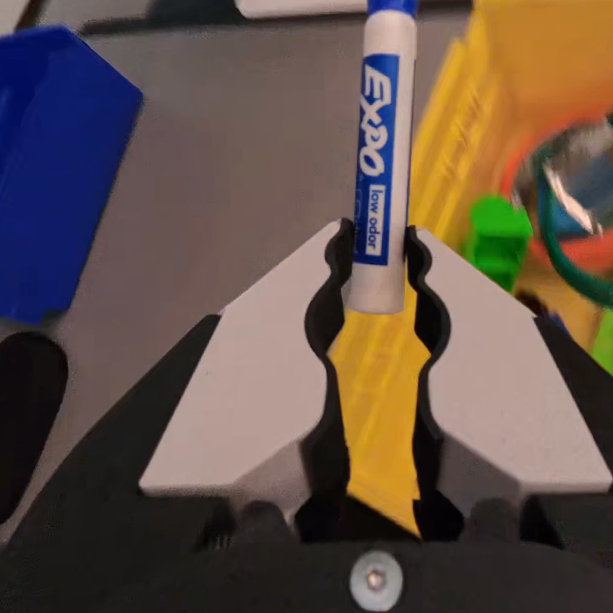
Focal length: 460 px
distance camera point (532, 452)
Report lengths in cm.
6.5 centimeters.
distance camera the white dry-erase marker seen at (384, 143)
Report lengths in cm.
13.3 centimeters.
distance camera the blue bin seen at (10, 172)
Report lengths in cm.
46.6 centimeters.
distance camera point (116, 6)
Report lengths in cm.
64.6 centimeters.
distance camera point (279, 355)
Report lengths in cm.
8.8 centimeters.
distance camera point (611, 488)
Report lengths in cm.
5.9 centimeters.
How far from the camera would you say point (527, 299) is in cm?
26.5 centimeters.
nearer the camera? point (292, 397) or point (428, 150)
Point (292, 397).
